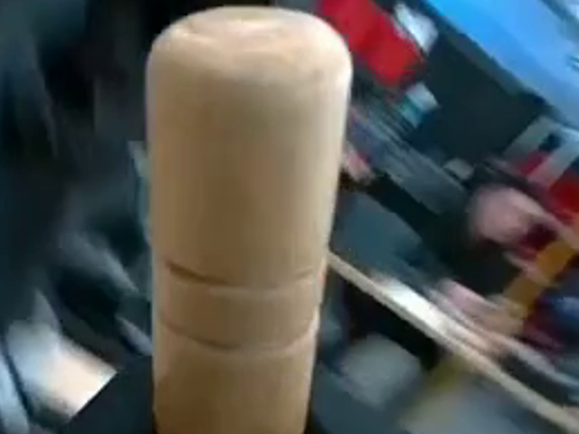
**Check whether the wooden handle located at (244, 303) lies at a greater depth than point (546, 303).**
Nope

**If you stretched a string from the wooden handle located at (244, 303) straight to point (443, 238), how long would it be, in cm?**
316.5 centimetres

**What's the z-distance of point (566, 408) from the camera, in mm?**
2663 millimetres

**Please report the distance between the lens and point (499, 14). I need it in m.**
3.798 metres

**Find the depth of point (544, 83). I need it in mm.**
3851 millimetres

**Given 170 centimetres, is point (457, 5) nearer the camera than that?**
Nope

